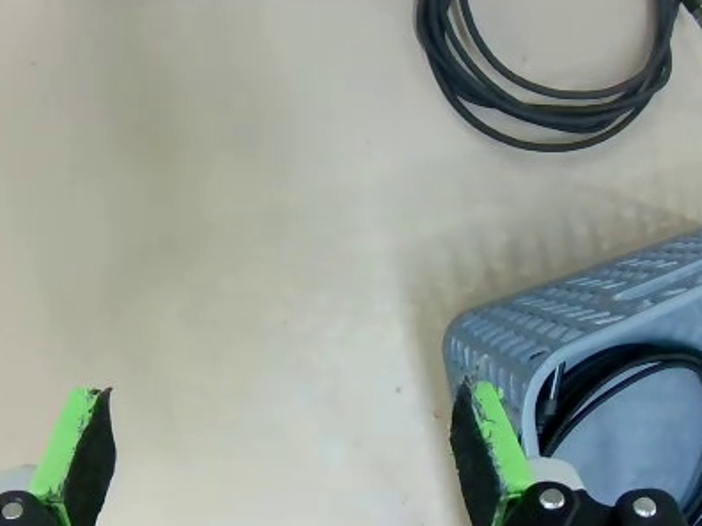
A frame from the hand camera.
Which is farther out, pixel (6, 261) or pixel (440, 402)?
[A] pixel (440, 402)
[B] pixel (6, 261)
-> [A] pixel (440, 402)
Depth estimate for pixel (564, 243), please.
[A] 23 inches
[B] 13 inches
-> [B] 13 inches
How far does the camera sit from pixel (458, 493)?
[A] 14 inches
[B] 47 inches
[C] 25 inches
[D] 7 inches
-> [A] 14 inches
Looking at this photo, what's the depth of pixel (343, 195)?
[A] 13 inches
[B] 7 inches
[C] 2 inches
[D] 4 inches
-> [A] 13 inches
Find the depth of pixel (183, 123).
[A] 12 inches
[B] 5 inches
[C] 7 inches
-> [A] 12 inches
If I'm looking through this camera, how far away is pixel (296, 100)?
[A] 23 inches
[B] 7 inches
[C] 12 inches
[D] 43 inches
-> [C] 12 inches
